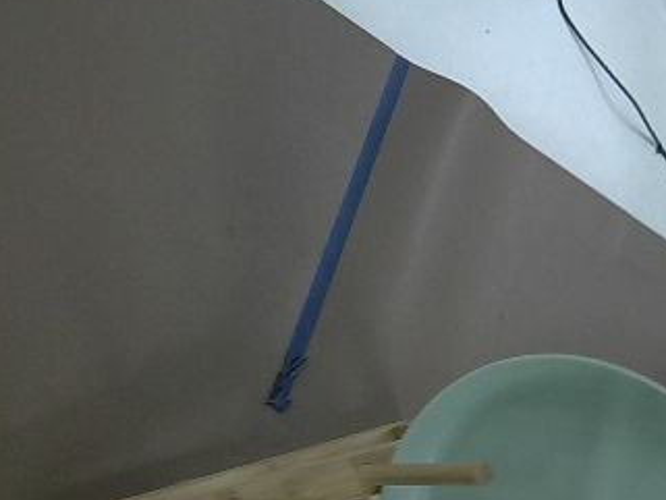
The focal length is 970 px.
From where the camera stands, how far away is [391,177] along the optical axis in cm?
55.1

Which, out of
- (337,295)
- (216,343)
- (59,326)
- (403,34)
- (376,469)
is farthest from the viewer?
(403,34)

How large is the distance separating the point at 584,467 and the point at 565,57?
48.7 centimetres

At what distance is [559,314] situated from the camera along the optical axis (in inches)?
23.50

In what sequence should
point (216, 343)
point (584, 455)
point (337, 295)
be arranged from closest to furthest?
point (584, 455) → point (216, 343) → point (337, 295)

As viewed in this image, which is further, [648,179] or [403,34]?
[648,179]

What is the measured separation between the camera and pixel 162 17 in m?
0.50

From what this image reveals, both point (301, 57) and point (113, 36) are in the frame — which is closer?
point (113, 36)

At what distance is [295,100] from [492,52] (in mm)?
270

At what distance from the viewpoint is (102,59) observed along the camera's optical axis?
0.48 metres

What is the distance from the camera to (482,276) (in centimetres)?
57.1

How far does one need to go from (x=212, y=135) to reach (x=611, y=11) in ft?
1.54

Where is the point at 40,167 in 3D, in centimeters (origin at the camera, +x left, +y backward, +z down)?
(13.1, -45.4, -3.8)

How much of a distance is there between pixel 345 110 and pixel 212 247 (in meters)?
0.12

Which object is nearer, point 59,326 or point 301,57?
point 59,326

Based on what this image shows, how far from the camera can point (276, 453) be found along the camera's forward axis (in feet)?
1.60

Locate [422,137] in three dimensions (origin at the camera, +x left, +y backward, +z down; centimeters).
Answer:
(-5.3, -56.7, -6.6)

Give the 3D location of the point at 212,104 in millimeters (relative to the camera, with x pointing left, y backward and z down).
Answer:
(61, -503, -74)

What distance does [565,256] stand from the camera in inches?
23.97

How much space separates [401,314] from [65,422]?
18.7 cm

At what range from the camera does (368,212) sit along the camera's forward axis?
21.19 inches

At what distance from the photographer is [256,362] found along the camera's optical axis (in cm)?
49.0

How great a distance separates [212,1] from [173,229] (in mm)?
125
